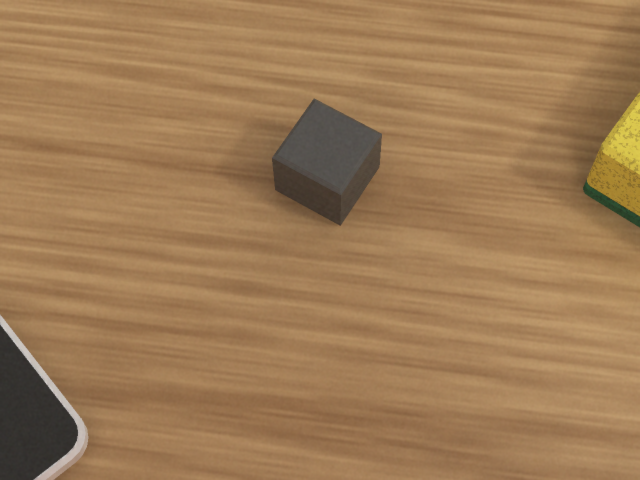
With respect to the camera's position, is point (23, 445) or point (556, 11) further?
point (556, 11)

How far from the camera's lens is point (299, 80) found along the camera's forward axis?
0.443 meters

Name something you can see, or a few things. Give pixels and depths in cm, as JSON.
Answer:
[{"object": "block", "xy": [327, 161], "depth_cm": 39.8}]

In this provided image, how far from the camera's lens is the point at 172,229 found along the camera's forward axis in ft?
1.374

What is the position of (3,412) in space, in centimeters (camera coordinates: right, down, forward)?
(-10.3, 5.6, 38.4)

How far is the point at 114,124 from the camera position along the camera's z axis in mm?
436

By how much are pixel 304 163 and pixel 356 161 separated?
0.018 metres

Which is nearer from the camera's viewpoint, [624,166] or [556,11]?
[624,166]

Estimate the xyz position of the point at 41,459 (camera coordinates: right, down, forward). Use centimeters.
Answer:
(-8.9, 7.0, 37.7)

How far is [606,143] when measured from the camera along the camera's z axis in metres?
0.393

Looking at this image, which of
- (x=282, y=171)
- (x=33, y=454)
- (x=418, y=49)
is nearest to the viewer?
(x=33, y=454)

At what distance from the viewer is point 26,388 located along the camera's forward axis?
15.23 inches

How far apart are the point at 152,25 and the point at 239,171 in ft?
0.238

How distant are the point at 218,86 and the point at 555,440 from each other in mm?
178

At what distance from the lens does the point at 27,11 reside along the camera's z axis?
1.500ft

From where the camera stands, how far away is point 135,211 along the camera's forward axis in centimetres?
42.2

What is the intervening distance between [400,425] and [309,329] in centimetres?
4.5

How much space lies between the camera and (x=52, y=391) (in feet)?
1.268
